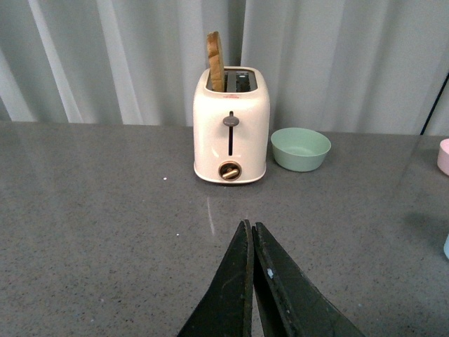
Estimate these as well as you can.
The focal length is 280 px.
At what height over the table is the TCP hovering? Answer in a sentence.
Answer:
The drop is 23.3 cm.
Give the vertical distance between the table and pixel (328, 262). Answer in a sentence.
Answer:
It's 0.0 cm up.
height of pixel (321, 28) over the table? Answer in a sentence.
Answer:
Its height is 24.2 cm.
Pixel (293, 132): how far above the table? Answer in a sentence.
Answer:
Its height is 4.0 cm.
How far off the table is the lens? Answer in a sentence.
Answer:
It's 30.6 cm up.
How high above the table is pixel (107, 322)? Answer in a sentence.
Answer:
It's 0.0 cm up.
